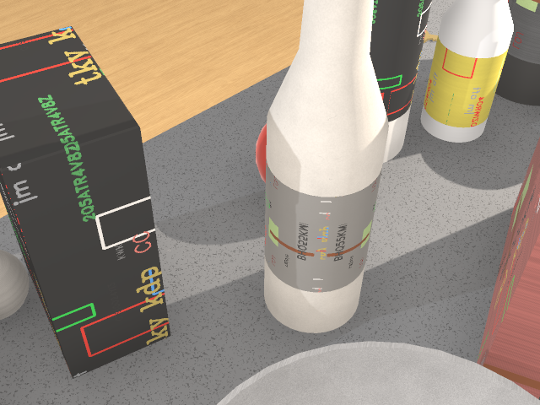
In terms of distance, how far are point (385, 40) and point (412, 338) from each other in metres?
0.188

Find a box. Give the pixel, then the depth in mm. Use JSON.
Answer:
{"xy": [79, 200], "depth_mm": 315}

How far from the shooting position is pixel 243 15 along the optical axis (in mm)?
2175

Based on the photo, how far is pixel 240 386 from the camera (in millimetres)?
316

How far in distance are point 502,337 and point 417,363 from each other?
0.045 meters

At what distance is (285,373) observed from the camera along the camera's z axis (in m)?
0.328

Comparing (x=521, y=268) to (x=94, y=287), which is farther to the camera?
(x=94, y=287)

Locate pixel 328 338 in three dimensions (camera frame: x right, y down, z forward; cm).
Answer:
(3.5, 8.1, 42.0)

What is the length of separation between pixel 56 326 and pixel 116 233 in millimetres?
64

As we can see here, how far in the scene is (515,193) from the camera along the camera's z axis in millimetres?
510

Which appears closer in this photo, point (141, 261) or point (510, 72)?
point (141, 261)

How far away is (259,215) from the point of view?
19.31 inches

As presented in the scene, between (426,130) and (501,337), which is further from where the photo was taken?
(426,130)

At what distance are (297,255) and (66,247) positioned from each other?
120mm

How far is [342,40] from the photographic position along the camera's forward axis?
0.970 ft

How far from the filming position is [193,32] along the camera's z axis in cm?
210.2

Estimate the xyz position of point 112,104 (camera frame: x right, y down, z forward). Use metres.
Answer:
(-0.071, -0.044, 0.316)

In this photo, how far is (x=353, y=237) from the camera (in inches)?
14.52
